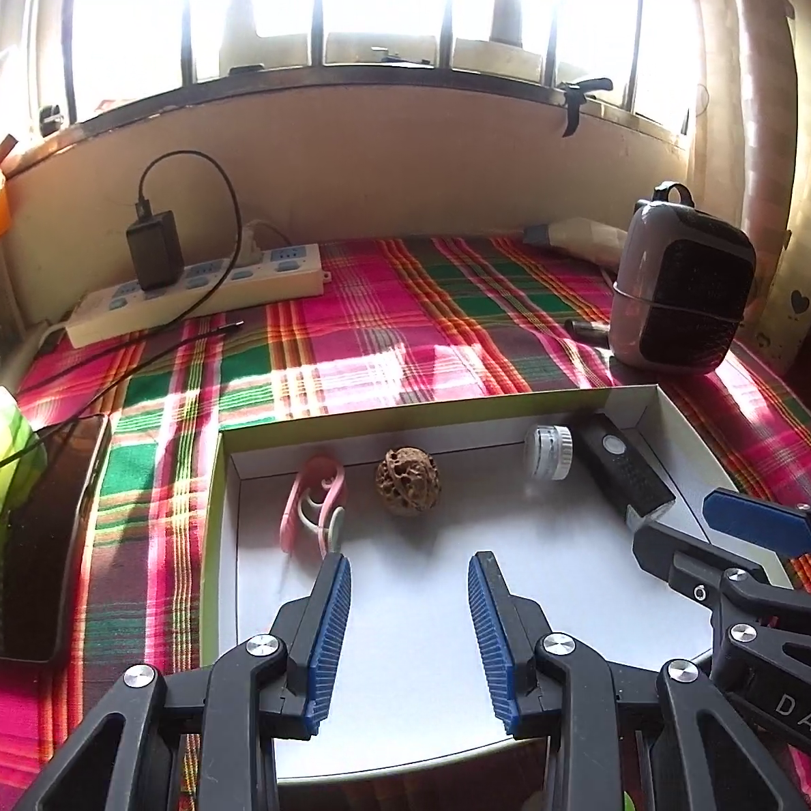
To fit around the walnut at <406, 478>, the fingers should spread 3 cm.
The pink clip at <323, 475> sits 18 cm from the camera.
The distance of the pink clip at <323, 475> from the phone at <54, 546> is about 15 cm.
